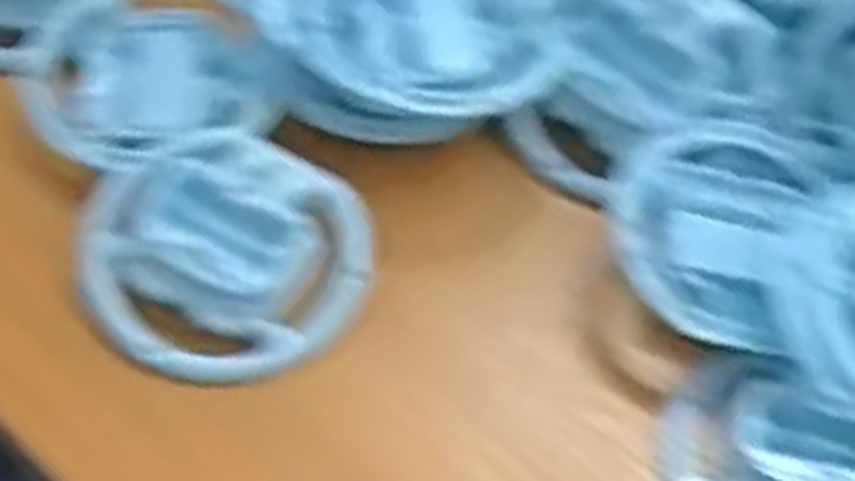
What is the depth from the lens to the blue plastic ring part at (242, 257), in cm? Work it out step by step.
Opposite edges: (74, 259), (375, 259)
Actual size across the view ≈ 11.4 cm
Apparent size = 375 - 74 = 301 px
Focal length ≈ 1250 px
Depth = focal length · actual size / apparent size = 1250 · 11.4 / 301 = 47.3 cm
